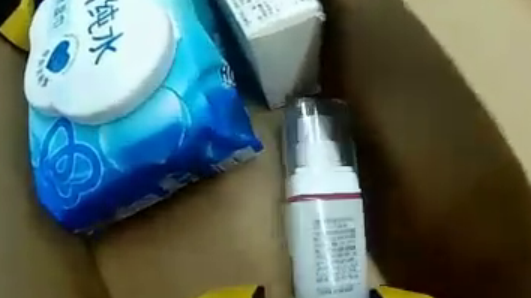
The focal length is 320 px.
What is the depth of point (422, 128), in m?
0.085
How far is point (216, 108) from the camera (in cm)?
10.4
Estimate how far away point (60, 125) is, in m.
0.093
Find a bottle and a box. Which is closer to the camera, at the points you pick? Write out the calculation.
Bottle: pixel (324, 204), depth ≈ 9.9 cm
Box: pixel (501, 192), depth ≈ 6.5 cm
Depths: 6.5 < 9.9
Closer to the camera: box
